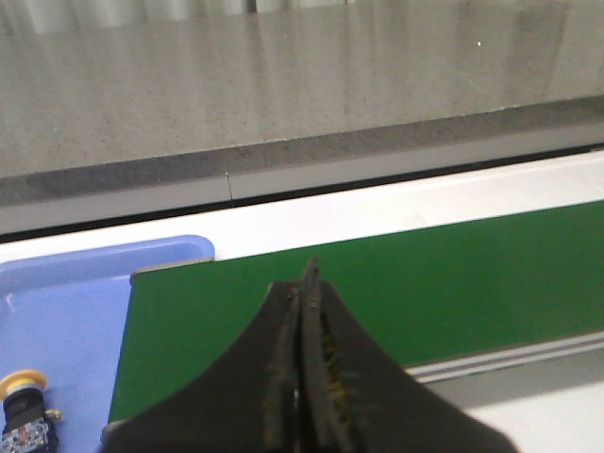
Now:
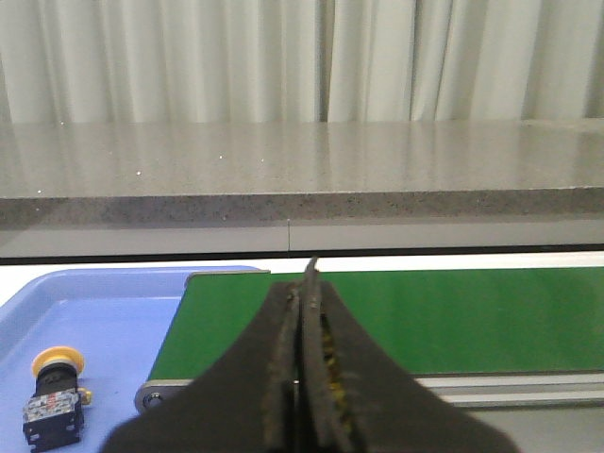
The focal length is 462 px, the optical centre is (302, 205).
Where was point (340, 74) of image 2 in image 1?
out of view
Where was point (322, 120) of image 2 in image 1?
[250, 10]
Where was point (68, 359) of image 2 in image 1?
[30, 381]
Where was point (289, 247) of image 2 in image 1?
[230, 197]
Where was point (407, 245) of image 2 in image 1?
[347, 180]
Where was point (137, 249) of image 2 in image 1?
[73, 219]
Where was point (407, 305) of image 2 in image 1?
[345, 286]
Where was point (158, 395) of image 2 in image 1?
hidden
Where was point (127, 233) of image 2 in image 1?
[58, 205]
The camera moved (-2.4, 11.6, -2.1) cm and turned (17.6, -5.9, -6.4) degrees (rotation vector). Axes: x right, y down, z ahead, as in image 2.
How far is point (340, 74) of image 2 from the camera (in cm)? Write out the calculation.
Same point in image 1: out of view, so can't triangulate
Depth by eye ≈ 116.2 cm
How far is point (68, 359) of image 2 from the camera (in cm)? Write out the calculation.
Same point in image 1: (30, 381)
Lens distortion: small
Without the rotation = (30, 381) rotated by (-17.6, 5.9, 6.4) degrees = (23, 518)
Shift in y = 518 − 359 = 159 px
Pixels from centre = 518 − 205 = 313 px
Depth = (focal length × move down − pixels from centre × move ahead) ÷ shift = (462 × 11.6 − 313 × (-2.1)) ÷ 159 = (5359.2 − (-657.3)) ÷ 159 = 6016.5 ÷ 159 = 37.8 cm
